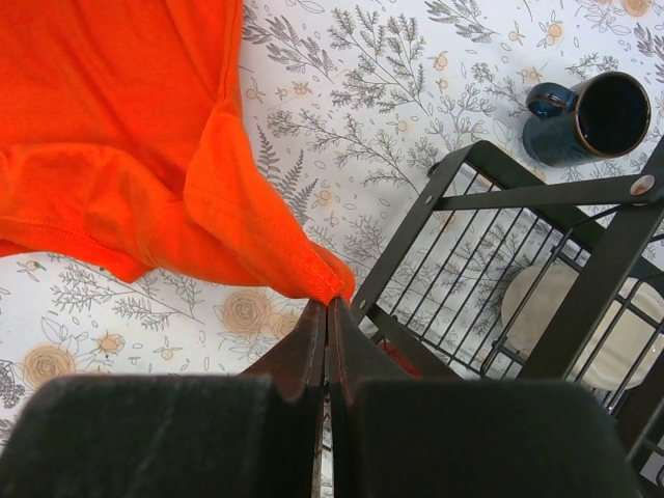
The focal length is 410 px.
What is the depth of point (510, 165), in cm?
31.4
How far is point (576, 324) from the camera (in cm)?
13.4
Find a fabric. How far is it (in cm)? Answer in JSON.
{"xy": [130, 175], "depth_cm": 29.0}
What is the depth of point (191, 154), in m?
0.321
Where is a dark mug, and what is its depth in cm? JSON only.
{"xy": [596, 119], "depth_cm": 34.8}
